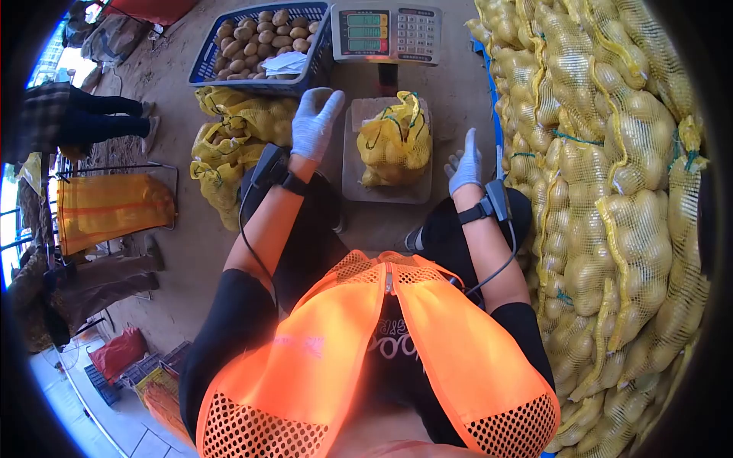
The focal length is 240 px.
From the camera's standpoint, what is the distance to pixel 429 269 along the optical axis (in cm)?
32.7

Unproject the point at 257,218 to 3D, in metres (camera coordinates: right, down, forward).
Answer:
(-0.160, -0.004, 0.346)

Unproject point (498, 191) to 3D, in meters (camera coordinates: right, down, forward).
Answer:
(0.230, -0.048, 0.335)

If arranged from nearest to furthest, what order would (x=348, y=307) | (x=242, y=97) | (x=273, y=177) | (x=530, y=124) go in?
(x=348, y=307), (x=273, y=177), (x=530, y=124), (x=242, y=97)

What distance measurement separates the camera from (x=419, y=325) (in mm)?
233

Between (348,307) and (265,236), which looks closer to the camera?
(348,307)

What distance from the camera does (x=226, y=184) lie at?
0.702 m

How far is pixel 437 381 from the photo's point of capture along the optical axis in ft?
0.586

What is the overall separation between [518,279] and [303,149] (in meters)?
0.426

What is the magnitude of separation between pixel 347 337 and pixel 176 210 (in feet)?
4.115

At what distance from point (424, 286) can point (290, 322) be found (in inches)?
6.80

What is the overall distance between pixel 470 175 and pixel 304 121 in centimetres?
29.6

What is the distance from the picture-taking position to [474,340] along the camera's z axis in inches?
8.25

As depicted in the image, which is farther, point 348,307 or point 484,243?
point 484,243

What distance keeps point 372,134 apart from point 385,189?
358 millimetres

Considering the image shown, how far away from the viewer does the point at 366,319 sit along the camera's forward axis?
0.236m

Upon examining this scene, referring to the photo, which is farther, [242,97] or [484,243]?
[242,97]

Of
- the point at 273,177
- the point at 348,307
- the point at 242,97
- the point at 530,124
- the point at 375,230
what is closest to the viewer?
the point at 348,307

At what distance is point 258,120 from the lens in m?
0.651

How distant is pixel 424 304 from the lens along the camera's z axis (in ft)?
0.843

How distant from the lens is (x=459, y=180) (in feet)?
1.294

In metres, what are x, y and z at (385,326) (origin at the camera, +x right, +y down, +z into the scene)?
(0.032, 0.126, 0.261)

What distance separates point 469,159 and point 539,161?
0.836 feet
